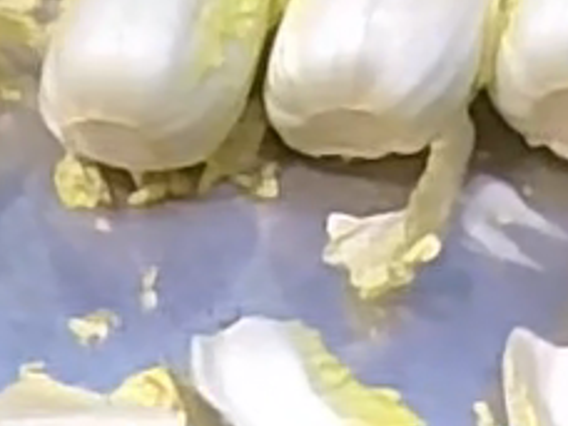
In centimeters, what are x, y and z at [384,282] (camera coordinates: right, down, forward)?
(3.3, 2.3, 53.4)

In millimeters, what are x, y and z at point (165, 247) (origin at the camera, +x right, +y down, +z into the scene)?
(-40, 12, 554)

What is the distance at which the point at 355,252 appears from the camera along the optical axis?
21.82 inches

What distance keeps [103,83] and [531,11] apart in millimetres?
143

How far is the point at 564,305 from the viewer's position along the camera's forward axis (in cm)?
55.9

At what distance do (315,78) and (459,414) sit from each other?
11.8cm

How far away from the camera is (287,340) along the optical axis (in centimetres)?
53.0

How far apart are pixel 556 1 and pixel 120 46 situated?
142 millimetres

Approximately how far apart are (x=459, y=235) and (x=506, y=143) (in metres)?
0.04

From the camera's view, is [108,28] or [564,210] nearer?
[108,28]

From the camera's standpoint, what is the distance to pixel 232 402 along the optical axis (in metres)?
0.52

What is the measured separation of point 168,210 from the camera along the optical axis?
1.846 ft

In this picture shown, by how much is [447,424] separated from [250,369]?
0.216 ft

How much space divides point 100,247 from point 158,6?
0.284 feet

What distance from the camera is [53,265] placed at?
0.55m

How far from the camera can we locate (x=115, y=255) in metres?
0.55

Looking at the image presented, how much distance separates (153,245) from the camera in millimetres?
554

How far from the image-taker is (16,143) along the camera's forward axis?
22.40 inches

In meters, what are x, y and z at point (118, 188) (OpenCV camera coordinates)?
(-0.057, -0.008, 0.555)
